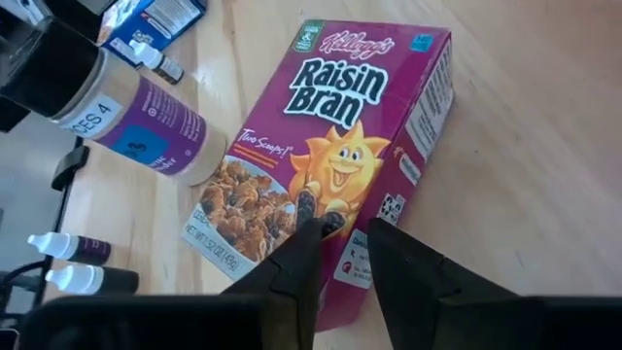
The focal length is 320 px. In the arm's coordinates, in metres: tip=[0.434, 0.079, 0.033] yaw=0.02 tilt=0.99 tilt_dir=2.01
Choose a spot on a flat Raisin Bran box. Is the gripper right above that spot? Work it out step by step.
Flat Raisin Bran box: at (326, 157)
Where the gripper would land: (342, 229)
Gap right in the picture ~ -0.001 m
Gap up in the picture ~ 0.026 m
Picture right, in the arm's axes = (cos(yaw), sin(yaw)) = (cos(0.02), sin(0.02)) = (1.000, 0.020)
Picture up, in the arm's axes = (-sin(yaw), cos(yaw)) = (-0.020, 1.000)
Move = gap right * picture right + gap up * picture up = -0.001 * (1.000, 0.020) + 0.026 * (-0.020, 1.000) = (-0.002, 0.026) m
Goal = tip + move = (0.434, 0.079) + (-0.002, 0.026) = (0.432, 0.105) m
Length of the move = sqrt((-0.002)**2 + 0.026**2) = 0.026 m
Lined up (within 0.02 m)? 0.026 >= 0.02, so no
